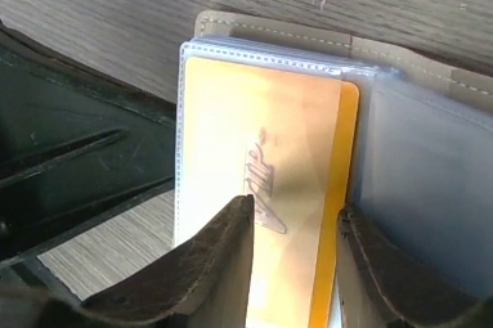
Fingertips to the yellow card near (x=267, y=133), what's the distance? I'd put it at 0.024 metres.
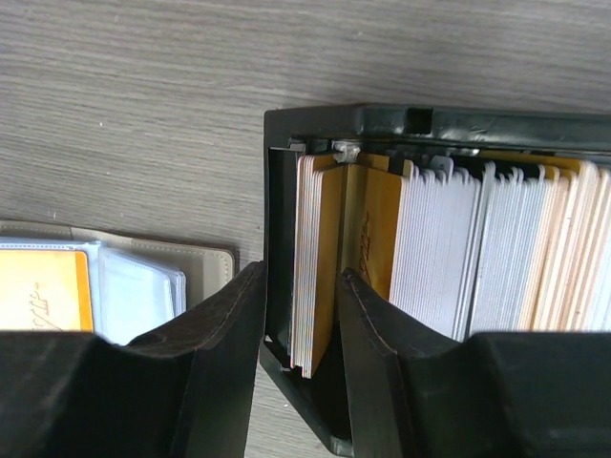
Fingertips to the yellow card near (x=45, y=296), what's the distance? I'd put it at 0.156 metres.
